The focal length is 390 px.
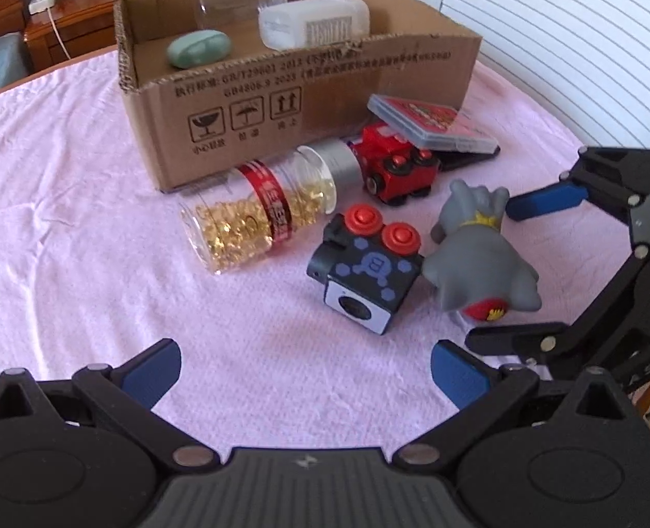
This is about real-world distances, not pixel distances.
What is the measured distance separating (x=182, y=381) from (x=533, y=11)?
655 mm

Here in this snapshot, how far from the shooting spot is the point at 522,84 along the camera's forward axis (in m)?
0.53

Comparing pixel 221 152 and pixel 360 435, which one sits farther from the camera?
pixel 221 152

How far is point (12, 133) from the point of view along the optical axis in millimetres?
249

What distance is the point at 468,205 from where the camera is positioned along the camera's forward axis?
0.19 m

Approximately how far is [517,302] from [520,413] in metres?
0.09

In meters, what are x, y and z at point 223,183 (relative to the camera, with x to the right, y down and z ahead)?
(-0.063, -0.050, 0.229)

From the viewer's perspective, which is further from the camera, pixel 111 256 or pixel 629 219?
pixel 111 256

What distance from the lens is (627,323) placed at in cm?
11.5

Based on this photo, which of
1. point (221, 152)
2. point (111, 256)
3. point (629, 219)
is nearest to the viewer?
point (629, 219)

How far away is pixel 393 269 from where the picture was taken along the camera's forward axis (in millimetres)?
174

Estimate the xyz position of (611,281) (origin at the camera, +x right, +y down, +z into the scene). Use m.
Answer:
(0.126, 0.009, 0.134)

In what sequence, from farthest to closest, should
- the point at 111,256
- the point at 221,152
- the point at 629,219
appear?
the point at 221,152 > the point at 111,256 > the point at 629,219

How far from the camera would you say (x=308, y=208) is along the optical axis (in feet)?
0.63

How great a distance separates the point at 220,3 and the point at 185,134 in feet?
0.73

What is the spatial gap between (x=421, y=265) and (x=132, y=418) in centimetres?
14.4

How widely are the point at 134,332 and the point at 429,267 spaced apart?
14.6 cm

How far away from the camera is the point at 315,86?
21.2 centimetres

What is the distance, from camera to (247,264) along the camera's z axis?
0.655 feet

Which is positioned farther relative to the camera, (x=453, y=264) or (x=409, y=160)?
(x=409, y=160)

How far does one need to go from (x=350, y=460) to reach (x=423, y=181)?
201mm

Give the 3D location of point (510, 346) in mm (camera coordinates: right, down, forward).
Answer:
(86, 38, 160)

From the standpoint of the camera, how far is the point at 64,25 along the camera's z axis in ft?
1.91
